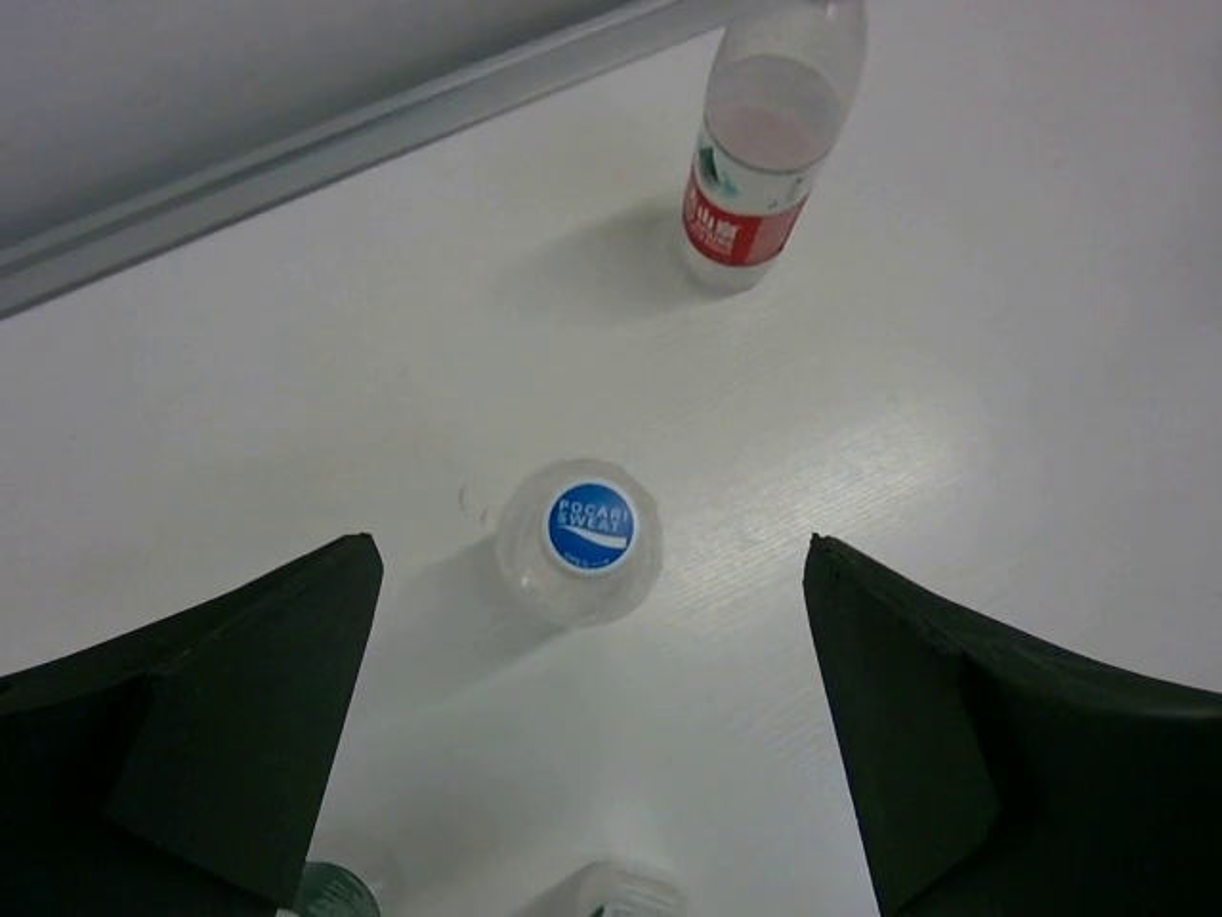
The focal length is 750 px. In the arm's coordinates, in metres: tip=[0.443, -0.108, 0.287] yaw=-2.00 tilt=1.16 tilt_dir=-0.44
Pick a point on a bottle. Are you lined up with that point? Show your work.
Bottle: at (787, 67)
Spot straight below the gripper: (590, 597)
Error right in the image ≈ 0.077 m
Error up in the image ≈ 0.204 m
Image right, in the arm's axes = (cos(yaw), sin(yaw)) = (cos(-2.00), sin(-2.00)) = (-0.416, -0.909)
Image up, in the arm's axes = (-sin(yaw), cos(yaw)) = (0.909, -0.416)
Move = error right × image right + error up × image up = 0.077 × (-0.416, -0.909) + 0.204 × (0.909, -0.416) = (0.153, -0.155) m
New position = tip + move = (0.443, -0.108) + (0.153, -0.155) = (0.596, -0.263) m
Distance to move = √(0.153² + (-0.155)²) = 0.218 m
Lined up (within 0.02 m)? 0.218 ≥ 0.02, so no
